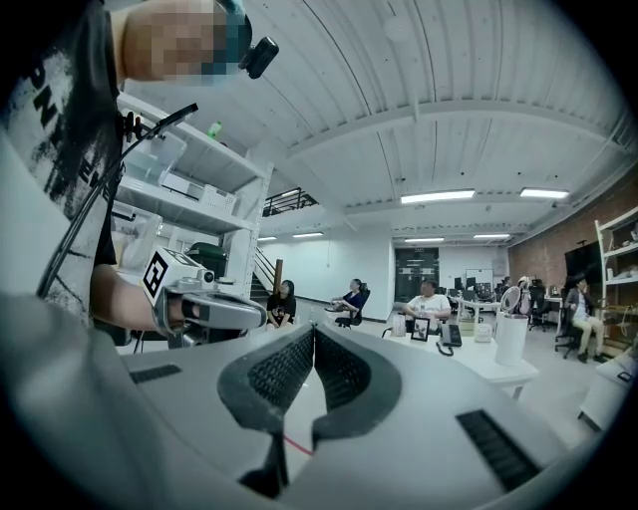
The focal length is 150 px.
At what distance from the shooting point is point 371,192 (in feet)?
9.457

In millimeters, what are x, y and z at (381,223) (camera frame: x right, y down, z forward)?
(1944, -841, 4346)

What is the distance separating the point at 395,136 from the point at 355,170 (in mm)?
884

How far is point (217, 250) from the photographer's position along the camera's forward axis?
0.987m

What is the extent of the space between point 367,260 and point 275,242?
3947 mm

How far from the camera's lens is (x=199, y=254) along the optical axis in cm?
84.6

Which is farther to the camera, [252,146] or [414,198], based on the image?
[414,198]

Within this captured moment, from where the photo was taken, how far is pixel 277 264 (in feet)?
14.676

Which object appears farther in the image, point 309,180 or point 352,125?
point 309,180

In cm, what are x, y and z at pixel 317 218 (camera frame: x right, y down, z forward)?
(-0.6, -93.0, 423.2)

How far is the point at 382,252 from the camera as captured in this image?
4195 millimetres

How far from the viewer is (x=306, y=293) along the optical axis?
5.297 metres

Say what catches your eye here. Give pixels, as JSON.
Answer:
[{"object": "kettle", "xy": [510, 340]}]

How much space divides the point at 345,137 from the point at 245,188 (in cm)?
126.2

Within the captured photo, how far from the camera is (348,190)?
2942mm

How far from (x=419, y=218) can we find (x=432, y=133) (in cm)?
281.9

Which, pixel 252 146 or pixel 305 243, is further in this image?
pixel 305 243

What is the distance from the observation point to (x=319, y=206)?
160.65 inches
